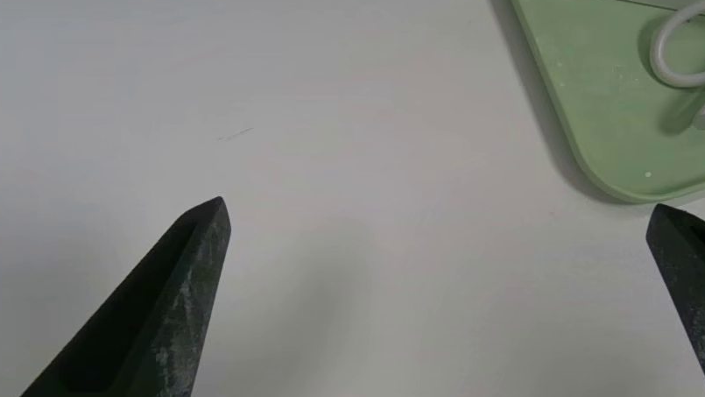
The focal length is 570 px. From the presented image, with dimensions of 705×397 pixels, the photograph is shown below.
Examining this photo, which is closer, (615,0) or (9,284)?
(9,284)

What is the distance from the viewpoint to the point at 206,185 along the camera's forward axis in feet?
0.88

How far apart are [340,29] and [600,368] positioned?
20.4cm

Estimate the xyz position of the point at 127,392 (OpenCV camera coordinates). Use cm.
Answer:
(-2.9, 2.5, 7.3)

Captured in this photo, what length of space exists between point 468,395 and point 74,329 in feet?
0.58

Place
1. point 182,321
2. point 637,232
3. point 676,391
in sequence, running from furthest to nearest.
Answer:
point 637,232
point 676,391
point 182,321

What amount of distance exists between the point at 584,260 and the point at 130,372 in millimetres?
223

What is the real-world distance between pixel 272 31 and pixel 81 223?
0.422 ft

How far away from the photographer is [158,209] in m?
0.27

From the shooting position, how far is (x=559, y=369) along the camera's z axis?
0.783ft

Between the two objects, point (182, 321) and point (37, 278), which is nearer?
point (182, 321)

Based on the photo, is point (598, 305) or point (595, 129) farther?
point (595, 129)

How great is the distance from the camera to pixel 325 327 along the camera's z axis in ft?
0.81

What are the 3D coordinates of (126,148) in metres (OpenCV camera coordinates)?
(-0.106, -0.023, 0.276)

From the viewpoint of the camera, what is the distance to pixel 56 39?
29.4 cm

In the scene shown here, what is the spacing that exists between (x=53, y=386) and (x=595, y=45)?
28.0cm

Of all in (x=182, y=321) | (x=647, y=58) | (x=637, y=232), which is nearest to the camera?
(x=182, y=321)

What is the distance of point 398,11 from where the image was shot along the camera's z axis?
292mm

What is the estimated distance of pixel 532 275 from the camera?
0.25 metres

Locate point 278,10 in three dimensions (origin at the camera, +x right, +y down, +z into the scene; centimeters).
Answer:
(-3.7, -9.4, 29.5)

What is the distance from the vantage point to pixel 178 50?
0.951 ft

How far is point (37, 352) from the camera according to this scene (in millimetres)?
251

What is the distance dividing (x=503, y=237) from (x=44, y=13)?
0.25 meters
